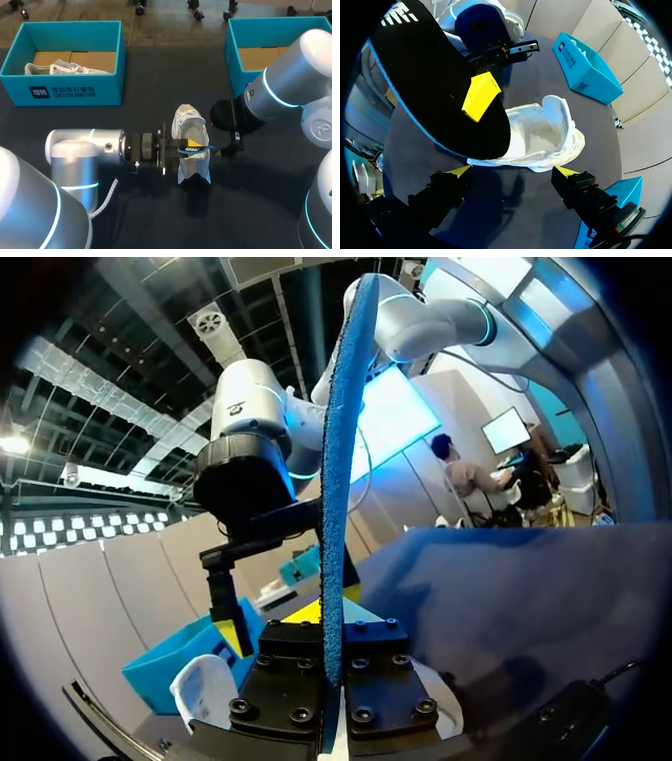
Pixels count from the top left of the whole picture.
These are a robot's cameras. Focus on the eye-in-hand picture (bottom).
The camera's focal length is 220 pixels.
Depth-wise, the spot at pixel (x=187, y=497) or the insole near (x=339, y=467): which comes first?
Answer:
insole near (x=339, y=467)
Depth-wise, the spot at pixel (x=161, y=496) or the spot at pixel (x=420, y=610): which comes first?
Answer:
spot at pixel (x=420, y=610)
Depth-wise, the spot at pixel (x=378, y=461) or the spot at pixel (x=455, y=578): which comes first?
Answer:
spot at pixel (x=455, y=578)
How far is the spot at pixel (x=420, y=610) from the insole near (x=339, y=467)? I need it in m.
Answer:
0.35
How far from the camera would you say the spot at pixel (x=196, y=602) is? I need it in m.
Answer:
1.93
Between the spot at pixel (x=361, y=504) and the spot at pixel (x=455, y=578), how far is it? I need it in m.
Answer:
1.88
